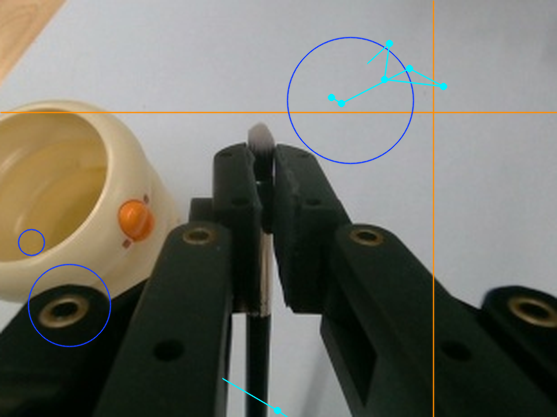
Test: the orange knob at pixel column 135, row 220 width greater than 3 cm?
no
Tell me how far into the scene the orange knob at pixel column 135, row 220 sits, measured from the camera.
Roughly 17.3 cm from the viewpoint.
